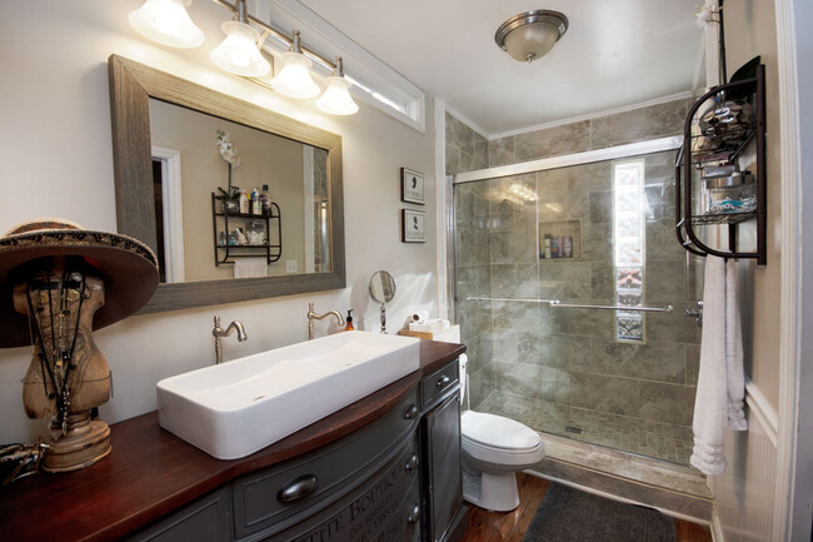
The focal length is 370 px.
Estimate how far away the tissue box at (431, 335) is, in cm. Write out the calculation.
Opposite edges: (398, 334), (460, 334)
True size ~ 36.3 cm
Size in the image = 460 - 398 = 62 px
Depth = focal length * true size / size in the image = 370 * 36.3 / 62 = 216.6 cm
